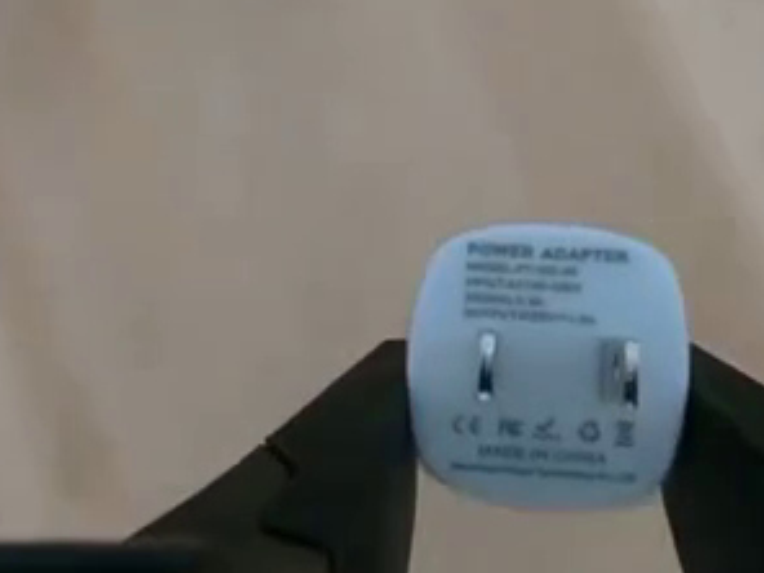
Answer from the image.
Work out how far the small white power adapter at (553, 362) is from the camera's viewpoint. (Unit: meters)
Approx. 0.087 meters
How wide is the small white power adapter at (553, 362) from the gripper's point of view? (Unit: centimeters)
Approx. 2.9 centimeters
